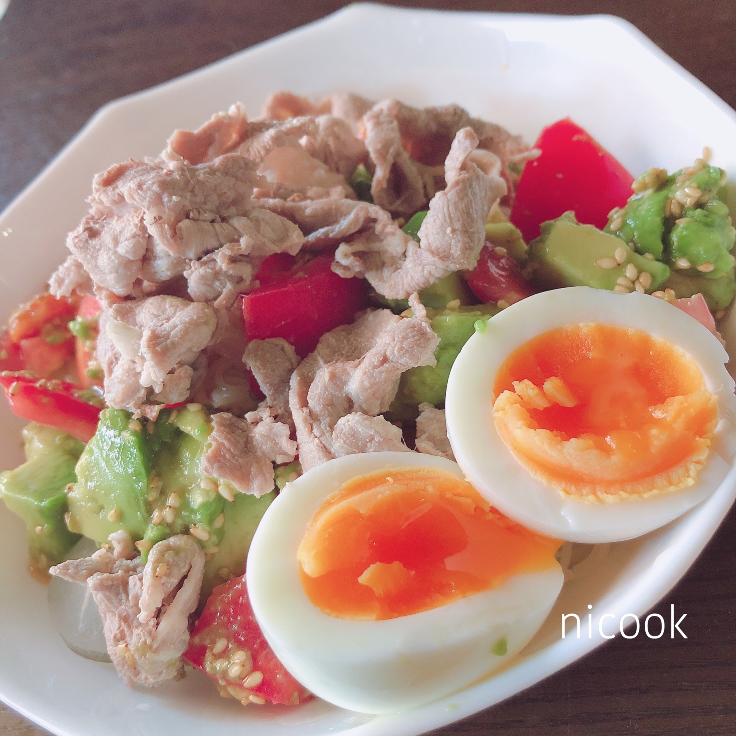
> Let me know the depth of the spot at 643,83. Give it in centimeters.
17.8 cm
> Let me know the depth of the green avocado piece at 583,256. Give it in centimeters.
15.1 cm
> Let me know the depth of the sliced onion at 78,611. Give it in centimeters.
15.5 cm
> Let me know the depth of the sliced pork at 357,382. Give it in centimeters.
14.1 cm
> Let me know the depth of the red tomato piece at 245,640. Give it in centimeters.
14.1 cm
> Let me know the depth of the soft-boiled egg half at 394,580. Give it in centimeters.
12.4 cm
